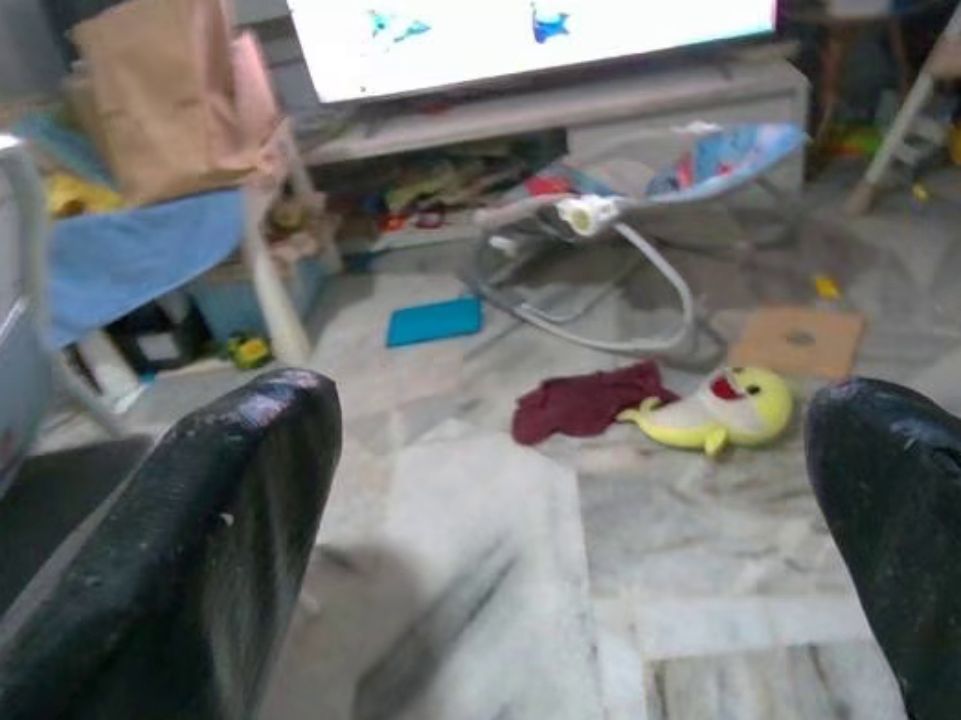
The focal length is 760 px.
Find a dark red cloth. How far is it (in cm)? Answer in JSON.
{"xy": [572, 405], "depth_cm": 131.2}
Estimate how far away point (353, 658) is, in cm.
100.3
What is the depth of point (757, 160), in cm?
124.2
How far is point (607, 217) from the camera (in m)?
1.24
